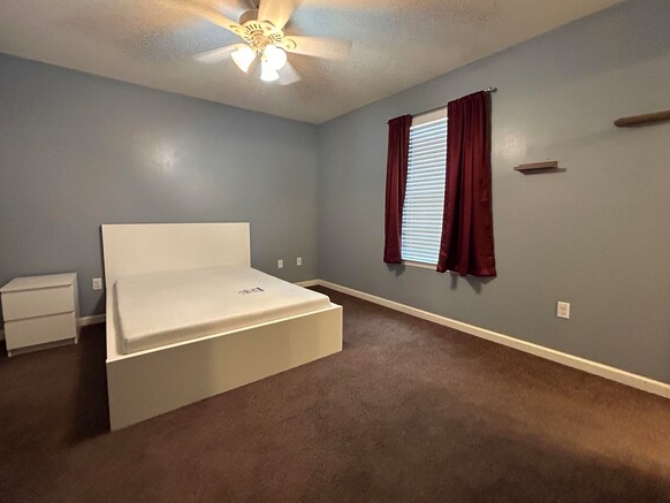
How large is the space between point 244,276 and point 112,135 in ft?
6.12

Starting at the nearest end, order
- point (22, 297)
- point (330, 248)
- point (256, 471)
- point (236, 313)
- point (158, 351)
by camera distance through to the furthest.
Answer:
point (256, 471)
point (158, 351)
point (236, 313)
point (22, 297)
point (330, 248)

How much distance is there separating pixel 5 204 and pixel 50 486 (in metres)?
2.51

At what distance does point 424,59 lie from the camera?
2525 millimetres

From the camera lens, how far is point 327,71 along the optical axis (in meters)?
2.77

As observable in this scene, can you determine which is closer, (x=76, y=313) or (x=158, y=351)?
(x=158, y=351)

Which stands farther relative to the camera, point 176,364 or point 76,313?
point 76,313

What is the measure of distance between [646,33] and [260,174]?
358 centimetres

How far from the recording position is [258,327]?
6.53 ft

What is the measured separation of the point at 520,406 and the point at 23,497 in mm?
2323

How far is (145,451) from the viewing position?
1.49 meters

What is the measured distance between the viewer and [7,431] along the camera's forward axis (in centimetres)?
164

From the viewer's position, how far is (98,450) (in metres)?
1.50

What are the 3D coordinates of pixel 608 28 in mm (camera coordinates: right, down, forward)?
(1724, -1407, 1880)

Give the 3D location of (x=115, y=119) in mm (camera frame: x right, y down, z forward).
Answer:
(-2108, -1282, 3040)

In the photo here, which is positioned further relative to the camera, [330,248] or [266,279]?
[330,248]

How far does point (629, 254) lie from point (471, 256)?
1018mm

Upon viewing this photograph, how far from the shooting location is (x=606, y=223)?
1.98 metres

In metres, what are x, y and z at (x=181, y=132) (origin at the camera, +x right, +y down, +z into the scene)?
(-1.65, -1.29, 3.39)

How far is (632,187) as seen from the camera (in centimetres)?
187

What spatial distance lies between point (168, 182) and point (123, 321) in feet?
6.58

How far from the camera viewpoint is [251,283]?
2755mm

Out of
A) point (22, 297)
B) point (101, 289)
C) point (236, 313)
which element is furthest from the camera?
point (101, 289)
